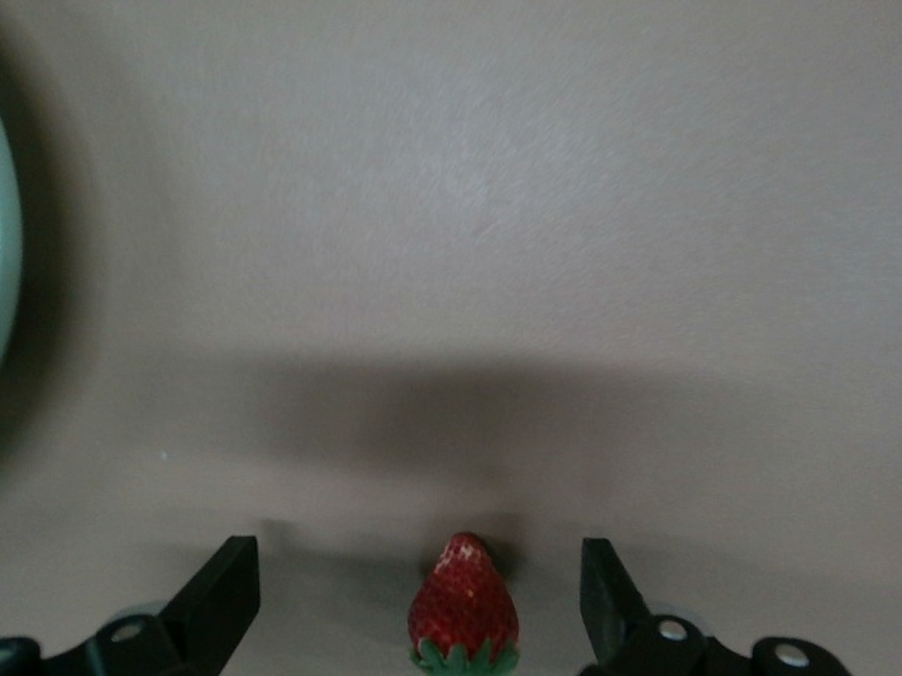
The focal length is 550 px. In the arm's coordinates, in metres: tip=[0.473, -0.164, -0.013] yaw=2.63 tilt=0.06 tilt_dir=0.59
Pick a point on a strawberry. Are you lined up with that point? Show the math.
Strawberry: pixel (461, 620)
Going straight down, the gripper lands at: (421, 550)
Gap right in the image ≈ 0.013 m
Gap up in the image ≈ -0.002 m
Image right, in the arm's axes = (cos(yaw), sin(yaw)) = (cos(2.63), sin(2.63)) = (-0.872, 0.490)
Image up, in the arm's axes = (-sin(yaw), cos(yaw)) = (-0.490, -0.872)
Move = gap right × image right + gap up × image up = 0.013 × (-0.872, 0.490) + (-0.002) × (-0.490, -0.872) = (-0.010, 0.008) m
New position = tip + move = (0.473, -0.164) + (-0.010, 0.008) = (0.463, -0.156) m
Distance to move = √((-0.010)² + 0.008²) = 0.013 m
Lined up (within 0.02 m)? 0.013 < 0.02, so yes
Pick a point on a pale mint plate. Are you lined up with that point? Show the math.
Pale mint plate: pixel (10, 217)
Going straight down, the gripper lands at: (421, 550)
Gap right in the image ≈ -0.092 m
Gap up in the image ≈ 0.099 m
Image right, in the arm's axes = (cos(yaw), sin(yaw)) = (cos(2.63), sin(2.63)) = (-0.872, 0.490)
Image up, in the arm's axes = (-sin(yaw), cos(yaw)) = (-0.490, -0.872)
Move = gap right × image right + gap up × image up = -0.092 × (-0.872, 0.490) + 0.099 × (-0.490, -0.872) = (0.032, -0.131) m
New position = tip + move = (0.473, -0.164) + (0.032, -0.131) = (0.505, -0.295) m
Distance to move = √(0.032² + (-0.131)²) = 0.135 m
Lined up (within 0.02 m)? 0.135 ≥ 0.02, so no
